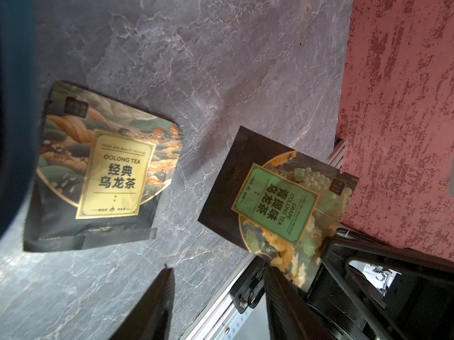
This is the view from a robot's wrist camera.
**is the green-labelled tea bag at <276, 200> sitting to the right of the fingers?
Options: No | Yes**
Yes

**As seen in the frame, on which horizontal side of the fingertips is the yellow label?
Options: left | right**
left

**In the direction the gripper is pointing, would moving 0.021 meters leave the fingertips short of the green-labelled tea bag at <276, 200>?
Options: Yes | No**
Yes

